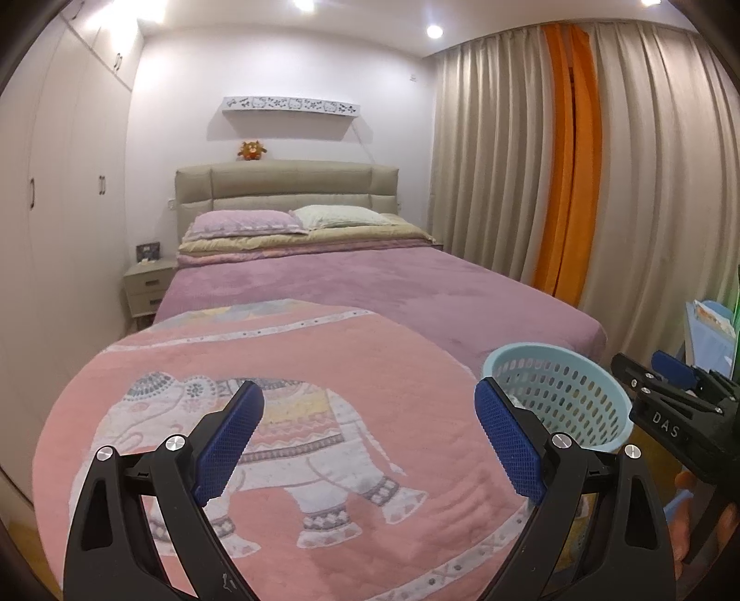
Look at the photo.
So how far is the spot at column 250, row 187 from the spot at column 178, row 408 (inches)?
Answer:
80.4 in
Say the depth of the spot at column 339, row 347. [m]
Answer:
0.387 m
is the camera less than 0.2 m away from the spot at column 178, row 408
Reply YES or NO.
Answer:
NO
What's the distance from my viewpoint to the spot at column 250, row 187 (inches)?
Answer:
74.0 in
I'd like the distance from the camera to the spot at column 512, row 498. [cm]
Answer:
18.5 cm
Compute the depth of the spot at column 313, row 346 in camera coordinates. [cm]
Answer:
38.3 cm
